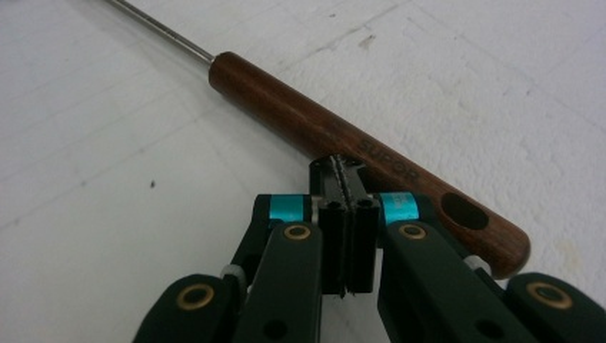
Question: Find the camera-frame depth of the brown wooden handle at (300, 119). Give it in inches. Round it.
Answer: The brown wooden handle at (300, 119) sits about 4 inches away.

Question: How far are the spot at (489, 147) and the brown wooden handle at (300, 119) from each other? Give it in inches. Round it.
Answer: approx 3 inches

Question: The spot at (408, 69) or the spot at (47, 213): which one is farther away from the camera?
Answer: The spot at (408, 69) lies farther out.

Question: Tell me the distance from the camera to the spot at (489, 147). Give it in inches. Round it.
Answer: Estimated at 5 inches.

